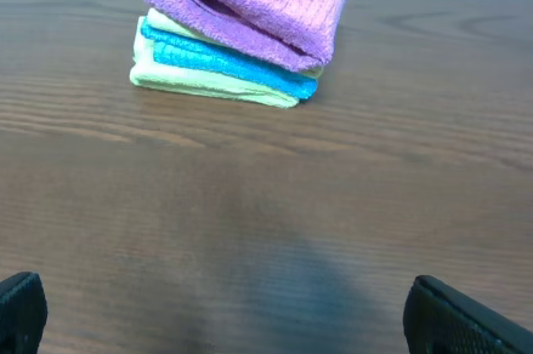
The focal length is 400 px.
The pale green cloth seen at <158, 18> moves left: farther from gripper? Yes
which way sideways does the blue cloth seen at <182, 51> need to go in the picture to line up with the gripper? Right
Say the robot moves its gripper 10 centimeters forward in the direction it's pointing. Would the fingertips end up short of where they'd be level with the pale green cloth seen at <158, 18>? Yes
